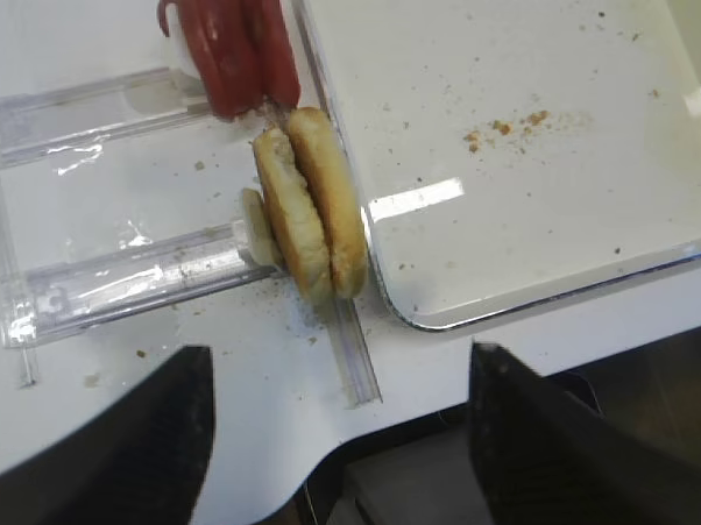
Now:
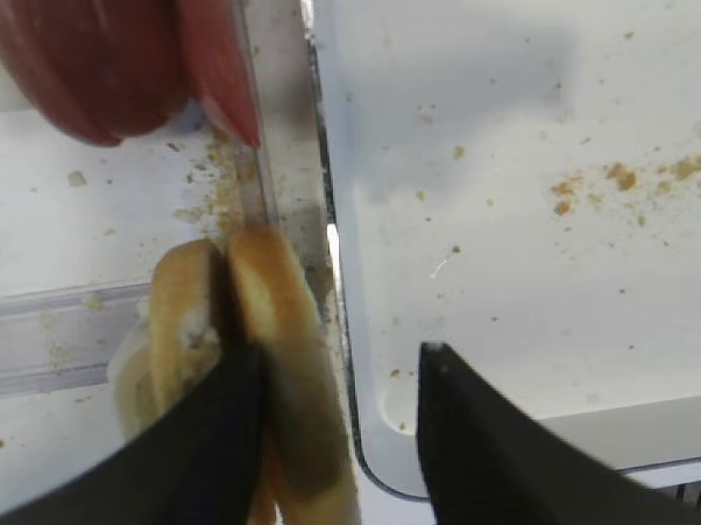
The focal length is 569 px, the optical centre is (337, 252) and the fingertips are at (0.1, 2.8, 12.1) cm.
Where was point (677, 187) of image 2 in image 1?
[535, 130]
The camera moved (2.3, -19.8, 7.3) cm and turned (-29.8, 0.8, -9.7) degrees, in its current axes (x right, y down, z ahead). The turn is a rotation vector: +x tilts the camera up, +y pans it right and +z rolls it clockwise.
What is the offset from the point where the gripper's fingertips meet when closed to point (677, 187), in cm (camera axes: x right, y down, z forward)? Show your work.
In image 1: (535, 130)
Lens distortion: small
With the camera's turn undone = (535, 130) rotated by (29.8, -0.8, 9.7) degrees = (634, -202)
Parallax in y = -202 - 187 = -389 px
Pixels from centre = -202 - 252 = -454 px
Depth = (focal length × move down - pixels from centre × move ahead) / parallax = (569 × (-19.8) - (-454) × 7.3) / (-389) = (-11266.2 - (-3314.2)) / (-389) = -7952 / (-389) = 20.4 cm
Right of the camera ≈ 12.0 cm
Down from the camera ≈ -2.3 cm
From the fingertips = (right, down, depth) - fingertips = (12.0, -2.3, 20.4) - (0.1, 2.8, 12.1) = (11.9, -5.1, 8.3) cm
Between the fingers? no
